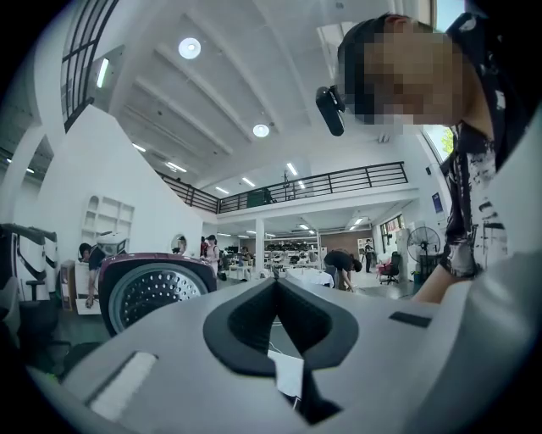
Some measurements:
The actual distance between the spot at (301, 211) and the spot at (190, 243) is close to 3.48 metres.
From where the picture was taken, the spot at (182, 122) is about 4.01 metres away.
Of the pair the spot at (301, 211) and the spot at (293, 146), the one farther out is the spot at (293, 146).
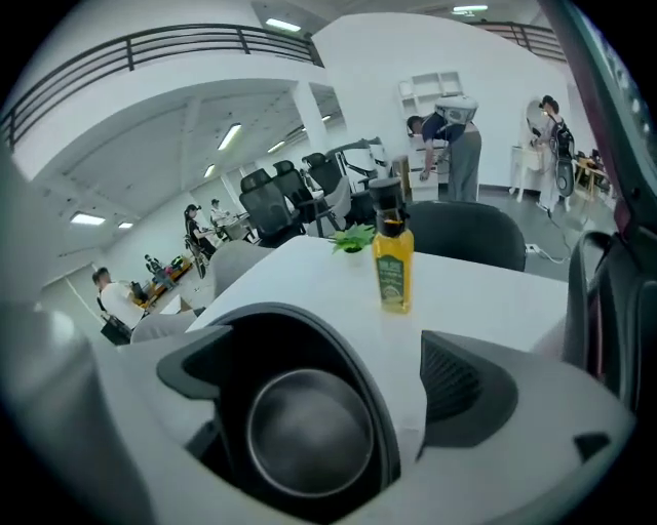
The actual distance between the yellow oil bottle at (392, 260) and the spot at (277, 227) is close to 1.70 metres.
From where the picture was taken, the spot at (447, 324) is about 0.20 metres away.
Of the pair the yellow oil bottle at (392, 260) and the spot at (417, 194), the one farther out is the spot at (417, 194).
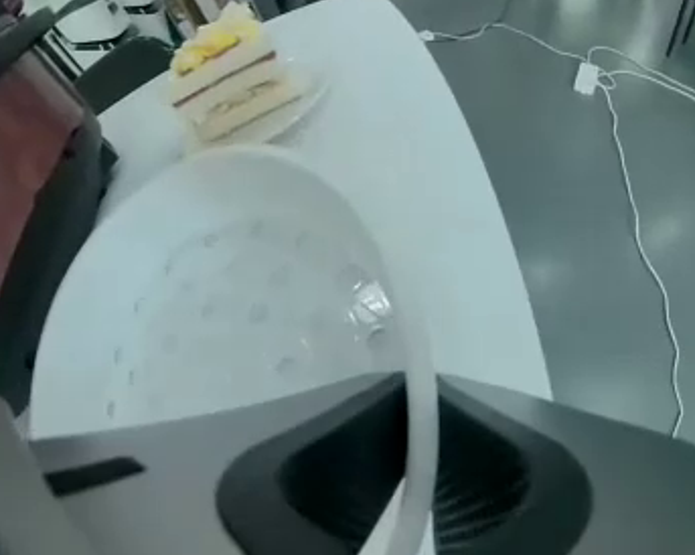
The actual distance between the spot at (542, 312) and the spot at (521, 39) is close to 1.48 metres.
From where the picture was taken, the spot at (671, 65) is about 0.74 metres away.
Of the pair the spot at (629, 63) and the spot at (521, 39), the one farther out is the spot at (521, 39).
